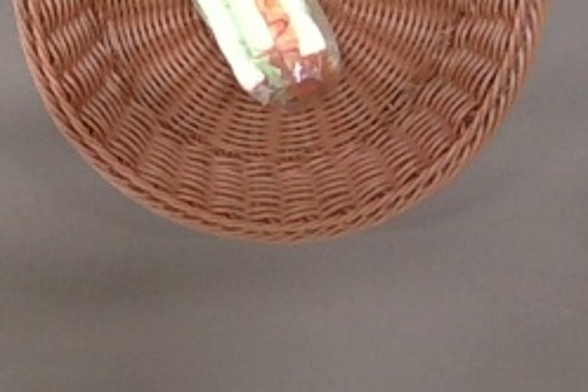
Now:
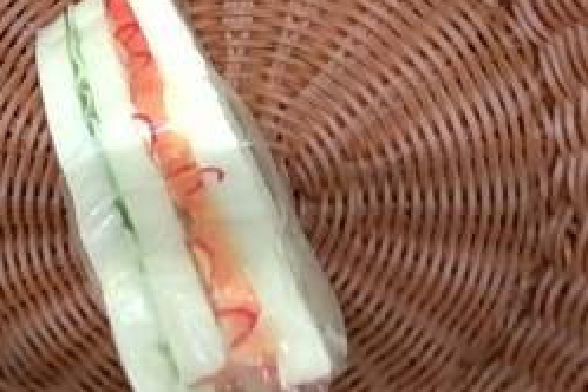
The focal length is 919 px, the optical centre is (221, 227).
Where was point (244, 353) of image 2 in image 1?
[283, 40]
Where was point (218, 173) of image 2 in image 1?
out of view
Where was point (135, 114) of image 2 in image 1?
out of view
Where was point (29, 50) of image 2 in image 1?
out of view
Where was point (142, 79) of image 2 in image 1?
out of view
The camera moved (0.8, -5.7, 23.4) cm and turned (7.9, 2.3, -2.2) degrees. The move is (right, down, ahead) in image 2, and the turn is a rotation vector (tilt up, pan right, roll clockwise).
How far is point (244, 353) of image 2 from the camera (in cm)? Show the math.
In image 1: (283, 40)
Lens distortion: small
Without the rotation = (283, 40) rotated by (-7.9, -2.3, 2.2) degrees = (250, 171)
Disparity in y = 171 − 353 = -182 px
Pixels from centre = 171 − 227 = -56 px
Depth = (focal length × move down − pixels from centre × move ahead) ÷ disparity = (919 × (-5.7) − (-56) × 23.4) ÷ (-182) = (-5238.3 − (-1310.4)) ÷ (-182) = -3927.9 ÷ (-182) = 21.6 cm
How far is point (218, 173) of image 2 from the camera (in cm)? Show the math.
In image 1: out of view, so can't triangulate
Depth by eye ≈ 23.0 cm
